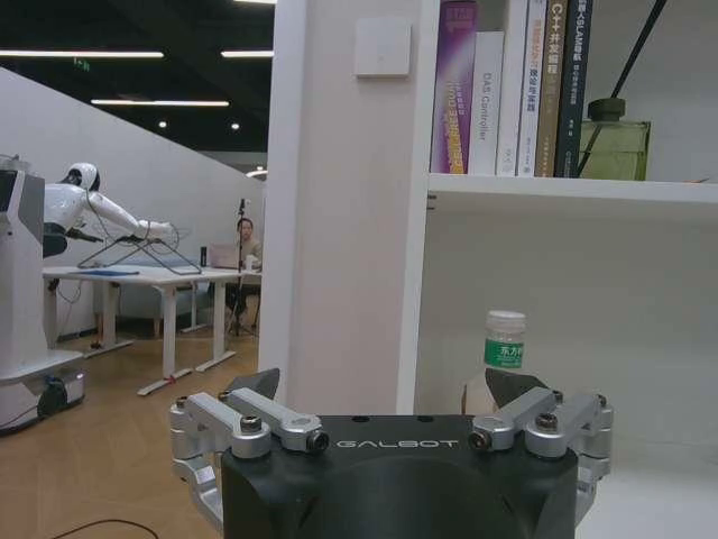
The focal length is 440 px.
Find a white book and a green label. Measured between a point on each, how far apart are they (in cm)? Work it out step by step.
White book: pixel (489, 42), depth: about 49.1 cm
Green label: pixel (499, 354), depth: about 46.7 cm
Difference across the image: about 34.5 cm
Depth difference = 49.1 - 46.7 = 2.4 cm
Distance = sqrt(difference across the image^2 + depth difference^2) = sqrt(34.5^2 + 2.4^2) = 34.6 cm
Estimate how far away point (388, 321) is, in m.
0.718
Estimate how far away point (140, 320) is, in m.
4.578
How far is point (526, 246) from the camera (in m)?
0.670
